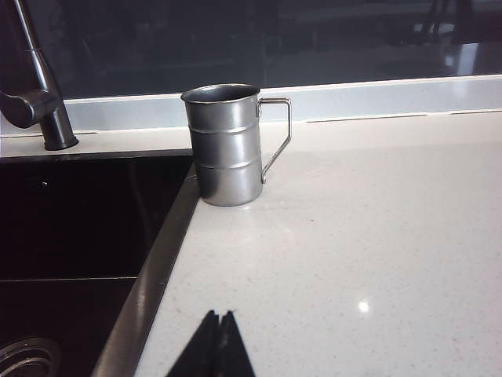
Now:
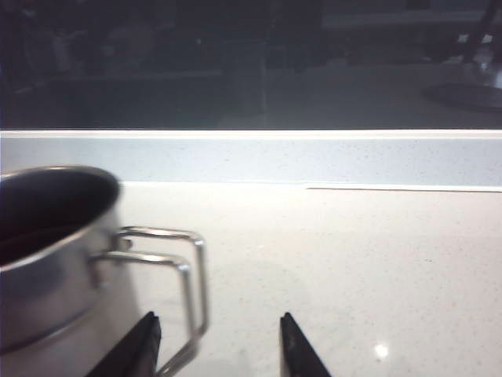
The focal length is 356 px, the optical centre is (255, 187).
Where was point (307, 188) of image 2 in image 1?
[306, 122]
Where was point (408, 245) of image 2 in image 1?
[366, 139]
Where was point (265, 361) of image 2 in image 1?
[303, 175]
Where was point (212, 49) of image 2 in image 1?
[244, 38]
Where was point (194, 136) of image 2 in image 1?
hidden
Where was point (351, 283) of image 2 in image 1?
[337, 153]
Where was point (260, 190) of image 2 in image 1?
[278, 125]
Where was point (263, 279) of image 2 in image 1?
[293, 155]
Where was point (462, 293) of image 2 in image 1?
[391, 151]
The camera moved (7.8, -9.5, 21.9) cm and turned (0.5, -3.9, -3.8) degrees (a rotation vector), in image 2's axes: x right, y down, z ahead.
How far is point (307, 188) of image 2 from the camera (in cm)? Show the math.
Match in image 1: (306, 122)
Lens distortion: small
With the camera's turn undone = (306, 122) rotated by (-0.5, 3.9, 3.8) degrees = (335, 129)
Parallax in y = 129 − 188 = -59 px
Pixels from centre = 129 − 187 = -58 px
Depth = (focal length × move down − pixels from centre × move ahead) ÷ parallax = (356 × (-9.5) − (-58) × 21.9) ÷ (-59) = (-3382 − (-1270.2)) ÷ (-59) = -2111.8 ÷ (-59) = 35.8 cm
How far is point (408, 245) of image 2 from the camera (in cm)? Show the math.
Match in image 1: (366, 139)
Lens distortion: small
With the camera's turn undone = (366, 139) rotated by (-0.5, 3.9, 3.8) degrees = (396, 149)
Parallax in y = 149 − 245 = -96 px
Pixels from centre = 149 − 187 = -38 px
Depth = (focal length × move down − pixels from centre × move ahead) ÷ parallax = (356 × (-9.5) − (-38) × 21.9) ÷ (-96) = (-3382 − (-832.2)) ÷ (-96) = -2549.8 ÷ (-96) = 26.6 cm
